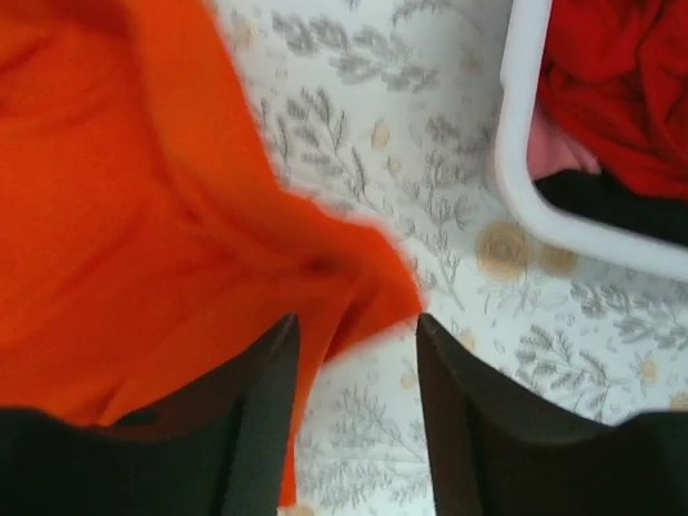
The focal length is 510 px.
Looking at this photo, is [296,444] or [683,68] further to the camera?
[296,444]

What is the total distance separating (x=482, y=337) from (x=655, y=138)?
0.497 ft

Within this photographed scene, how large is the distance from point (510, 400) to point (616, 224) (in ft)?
0.63

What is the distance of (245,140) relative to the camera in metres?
0.28

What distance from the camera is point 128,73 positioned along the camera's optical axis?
11.02 inches

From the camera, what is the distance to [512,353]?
0.32 m

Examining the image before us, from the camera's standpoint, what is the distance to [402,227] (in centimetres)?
31.2

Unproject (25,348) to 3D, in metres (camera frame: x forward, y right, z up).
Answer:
(0.258, -0.161, -0.045)

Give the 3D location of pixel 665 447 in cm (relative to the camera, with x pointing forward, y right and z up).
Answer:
(3.1, 2.1, -1.2)

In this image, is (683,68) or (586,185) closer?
(683,68)

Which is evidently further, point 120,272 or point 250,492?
point 120,272

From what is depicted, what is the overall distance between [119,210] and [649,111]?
271 mm

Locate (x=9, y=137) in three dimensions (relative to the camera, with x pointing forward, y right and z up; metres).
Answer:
(0.272, -0.177, 0.064)

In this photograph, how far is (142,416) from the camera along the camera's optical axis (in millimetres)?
76

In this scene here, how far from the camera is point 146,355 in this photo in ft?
0.89

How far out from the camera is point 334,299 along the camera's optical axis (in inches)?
11.07

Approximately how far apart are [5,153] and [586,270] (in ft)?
1.16

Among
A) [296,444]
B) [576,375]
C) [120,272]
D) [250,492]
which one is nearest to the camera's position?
[250,492]

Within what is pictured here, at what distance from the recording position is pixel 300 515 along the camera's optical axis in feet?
0.99

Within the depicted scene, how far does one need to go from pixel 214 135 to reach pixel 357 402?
0.17 meters

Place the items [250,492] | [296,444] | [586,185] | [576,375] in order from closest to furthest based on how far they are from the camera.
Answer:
[250,492], [586,185], [296,444], [576,375]

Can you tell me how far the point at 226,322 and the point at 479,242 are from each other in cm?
16.3

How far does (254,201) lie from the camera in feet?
0.88
